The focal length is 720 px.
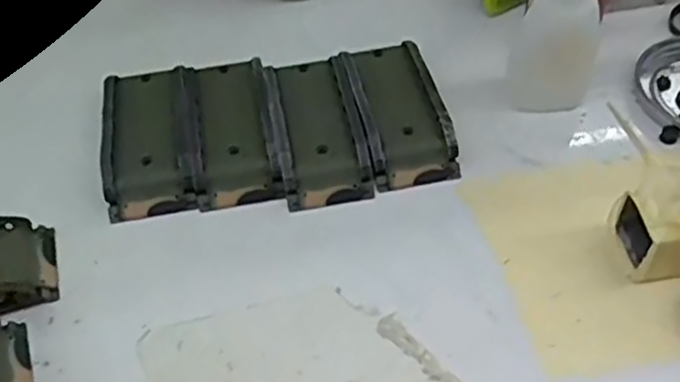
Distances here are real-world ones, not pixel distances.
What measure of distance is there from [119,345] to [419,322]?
0.130m

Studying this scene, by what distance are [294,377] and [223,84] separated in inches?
6.79

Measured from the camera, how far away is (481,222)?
1.131 ft

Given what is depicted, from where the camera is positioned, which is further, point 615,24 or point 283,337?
point 615,24

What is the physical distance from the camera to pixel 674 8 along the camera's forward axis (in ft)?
1.413

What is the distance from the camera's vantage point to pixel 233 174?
355mm

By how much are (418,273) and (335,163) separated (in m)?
0.071

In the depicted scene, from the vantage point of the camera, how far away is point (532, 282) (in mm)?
323

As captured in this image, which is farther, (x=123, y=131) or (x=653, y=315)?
(x=123, y=131)

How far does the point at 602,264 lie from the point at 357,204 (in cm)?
11.7

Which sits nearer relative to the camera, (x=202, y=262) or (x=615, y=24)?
(x=202, y=262)

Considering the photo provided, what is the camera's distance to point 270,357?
0.305m

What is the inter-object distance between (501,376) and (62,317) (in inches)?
7.59

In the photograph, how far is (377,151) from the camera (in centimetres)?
35.6

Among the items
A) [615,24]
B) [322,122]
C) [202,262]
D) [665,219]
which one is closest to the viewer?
[665,219]

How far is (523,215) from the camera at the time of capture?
350 millimetres

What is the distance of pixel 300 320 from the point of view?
0.315m

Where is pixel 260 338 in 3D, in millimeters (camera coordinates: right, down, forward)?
(-34, 63, 310)

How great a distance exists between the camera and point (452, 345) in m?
0.304

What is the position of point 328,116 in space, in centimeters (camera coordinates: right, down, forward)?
(-0.6, -3.9, 37.4)

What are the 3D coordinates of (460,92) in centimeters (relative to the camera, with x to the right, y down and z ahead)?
(6.7, -5.5, 40.2)

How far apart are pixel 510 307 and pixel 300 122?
0.142 m

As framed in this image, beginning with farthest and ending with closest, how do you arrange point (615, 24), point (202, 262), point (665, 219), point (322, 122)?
point (615, 24) > point (322, 122) > point (202, 262) > point (665, 219)
